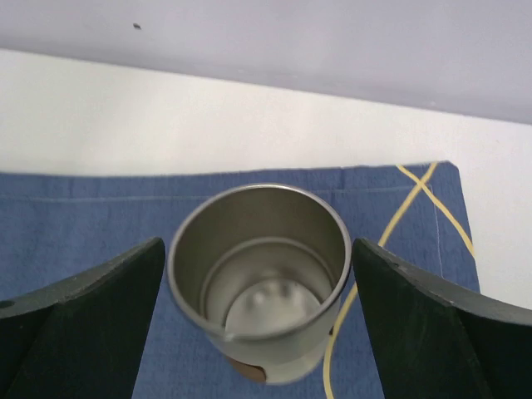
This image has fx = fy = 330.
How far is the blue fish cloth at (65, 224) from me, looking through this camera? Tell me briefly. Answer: Roughly 24.3 cm from the viewpoint.
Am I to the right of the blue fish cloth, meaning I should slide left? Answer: Yes
